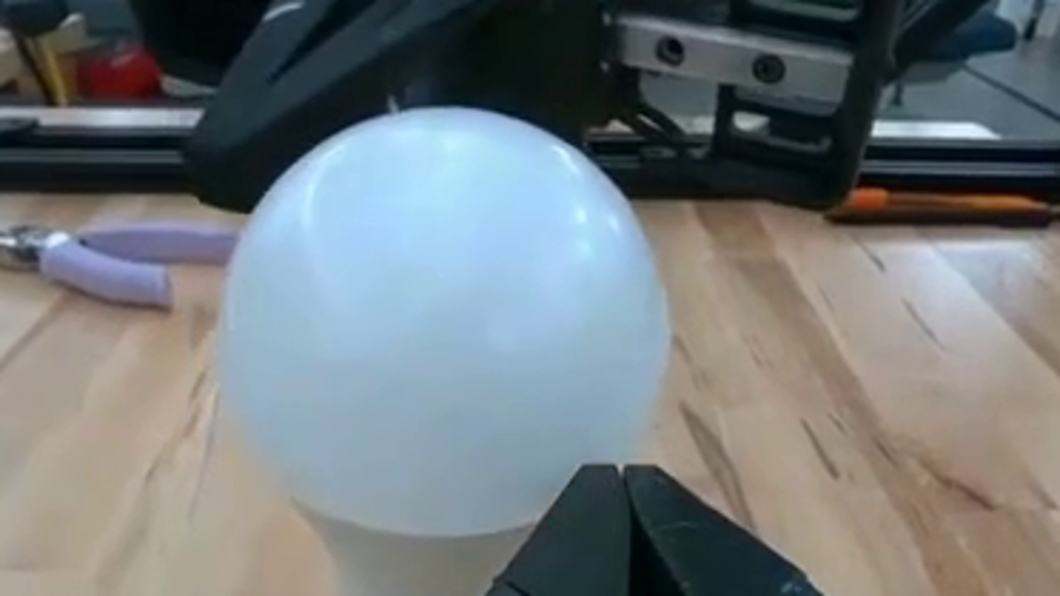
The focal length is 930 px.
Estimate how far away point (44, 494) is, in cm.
30.2
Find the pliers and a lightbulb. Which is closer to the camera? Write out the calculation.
Pliers: pixel (106, 258), depth: about 42.7 cm
Lightbulb: pixel (443, 343), depth: about 9.9 cm
Comparison: 9.9 < 42.7
Answer: lightbulb
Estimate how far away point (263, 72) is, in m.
0.15
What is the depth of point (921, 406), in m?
0.36
